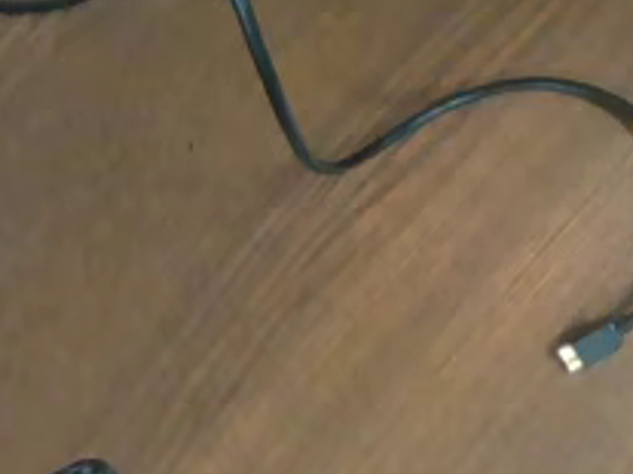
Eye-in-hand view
How far away from the viewer does the spot at pixel (454,429) sit? In cm, please.
Answer: 45.0
What is the distance between the spot at pixel (185,77) and the spot at pixel (249,203), measured point to point? In cm, please.
Answer: 6.7
From the camera, how far is the spot at pixel (185,77)? In cm, please.
Answer: 48.6
What's the 3D distance the spot at pixel (224,399) to the spot at pixel (573,25)? In cm, please.
Answer: 23.5
Measure the spot at pixel (454,429) to the spot at pixel (607,185), straight line. In cm, please.
Answer: 13.2
What's the depth to the spot at pixel (607,185)? In cm, please.
Answer: 45.1
How far does the spot at pixel (573,25) lie from the point of view of this shot? In cm, please.
Answer: 46.1
